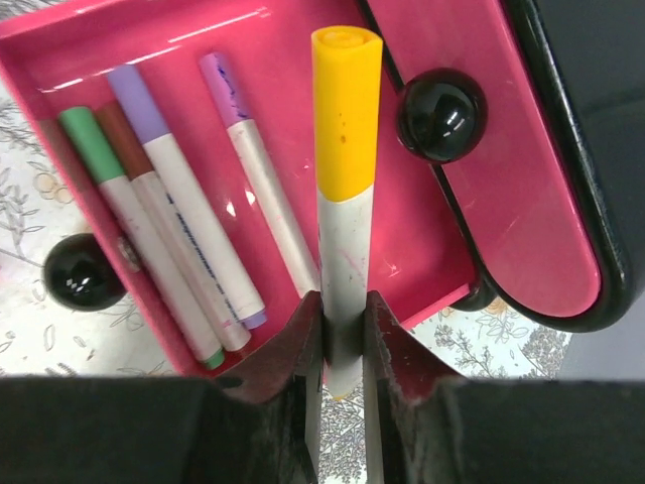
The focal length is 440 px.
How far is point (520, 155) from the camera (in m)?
0.140
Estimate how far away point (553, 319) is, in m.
0.170
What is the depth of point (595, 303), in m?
0.151
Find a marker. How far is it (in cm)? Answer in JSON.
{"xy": [144, 116], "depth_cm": 17.6}
